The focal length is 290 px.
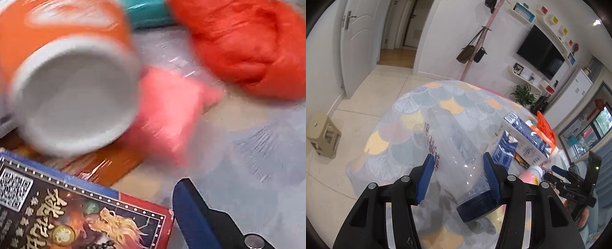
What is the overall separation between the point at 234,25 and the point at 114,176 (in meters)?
0.111

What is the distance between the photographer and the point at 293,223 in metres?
0.135

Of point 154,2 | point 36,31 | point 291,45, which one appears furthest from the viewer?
point 154,2

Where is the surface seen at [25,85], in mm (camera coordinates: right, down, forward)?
(-45, -14, 94)

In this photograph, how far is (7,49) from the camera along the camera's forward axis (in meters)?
0.113

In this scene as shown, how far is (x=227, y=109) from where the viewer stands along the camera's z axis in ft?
0.561

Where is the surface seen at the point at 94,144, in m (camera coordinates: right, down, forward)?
(-0.025, 0.009, 0.122)

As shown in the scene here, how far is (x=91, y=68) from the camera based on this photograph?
10.1 centimetres

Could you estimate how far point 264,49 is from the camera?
0.156m

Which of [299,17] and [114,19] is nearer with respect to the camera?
[114,19]

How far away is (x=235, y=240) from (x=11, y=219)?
0.088 metres

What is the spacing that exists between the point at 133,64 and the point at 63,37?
2.8 centimetres

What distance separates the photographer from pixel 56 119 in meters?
0.109

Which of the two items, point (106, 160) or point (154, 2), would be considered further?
point (154, 2)

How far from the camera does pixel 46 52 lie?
0.092m

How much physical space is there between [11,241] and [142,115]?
0.267 feet

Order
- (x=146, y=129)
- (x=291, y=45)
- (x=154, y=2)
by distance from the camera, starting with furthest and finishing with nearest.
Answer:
(x=154, y=2) > (x=291, y=45) > (x=146, y=129)

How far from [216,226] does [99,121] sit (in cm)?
6.2

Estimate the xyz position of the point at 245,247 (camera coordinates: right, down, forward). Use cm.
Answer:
(3.0, 3.6, 7.8)

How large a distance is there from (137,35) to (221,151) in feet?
0.348

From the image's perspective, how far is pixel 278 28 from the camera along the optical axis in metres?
0.163

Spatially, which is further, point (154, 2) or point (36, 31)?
point (154, 2)

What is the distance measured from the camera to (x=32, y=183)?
0.113 m
